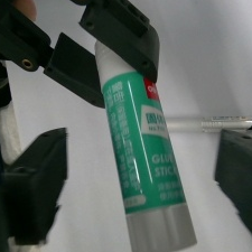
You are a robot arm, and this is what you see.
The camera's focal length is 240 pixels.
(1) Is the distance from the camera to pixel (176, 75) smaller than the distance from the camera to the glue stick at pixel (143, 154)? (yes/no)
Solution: no
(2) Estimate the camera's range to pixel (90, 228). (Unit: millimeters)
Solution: 214 mm
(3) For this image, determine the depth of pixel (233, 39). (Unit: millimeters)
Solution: 194 mm
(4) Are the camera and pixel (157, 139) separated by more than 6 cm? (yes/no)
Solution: yes
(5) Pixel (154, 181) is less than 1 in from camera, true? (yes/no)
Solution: no
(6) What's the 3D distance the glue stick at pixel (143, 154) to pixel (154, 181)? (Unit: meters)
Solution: 0.009 m
